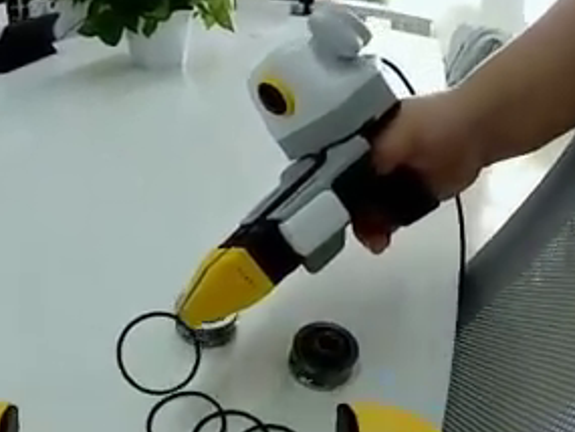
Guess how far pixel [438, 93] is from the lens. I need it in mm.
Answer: 262 mm from the camera.
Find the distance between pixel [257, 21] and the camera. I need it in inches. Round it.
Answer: Roughly 61 in.
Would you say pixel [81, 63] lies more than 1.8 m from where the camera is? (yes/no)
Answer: no
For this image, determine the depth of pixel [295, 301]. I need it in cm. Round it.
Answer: Around 31 cm.
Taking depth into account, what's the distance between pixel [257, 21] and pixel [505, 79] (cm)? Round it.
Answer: roughly 149 cm
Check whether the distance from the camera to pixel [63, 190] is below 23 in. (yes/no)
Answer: yes
